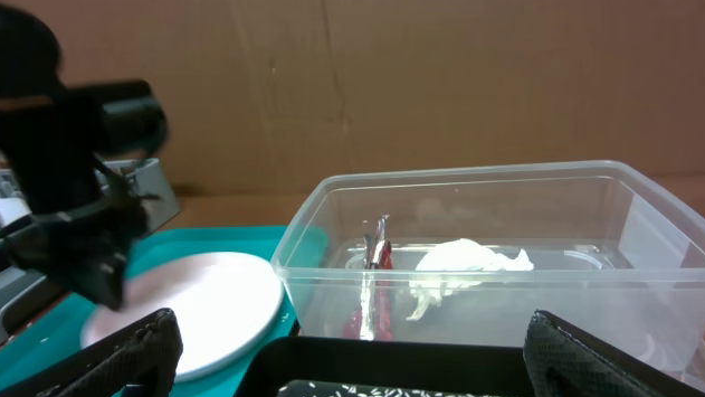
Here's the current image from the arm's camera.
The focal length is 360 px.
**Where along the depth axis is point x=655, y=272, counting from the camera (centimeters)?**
approx. 21.9 centimeters

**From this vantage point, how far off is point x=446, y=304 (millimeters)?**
approx. 269 millimeters

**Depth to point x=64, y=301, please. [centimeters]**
approx. 43.2 centimeters

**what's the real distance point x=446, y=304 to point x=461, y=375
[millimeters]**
approx. 52 millimeters

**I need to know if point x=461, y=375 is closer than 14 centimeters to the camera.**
no

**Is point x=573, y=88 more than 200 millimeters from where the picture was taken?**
yes

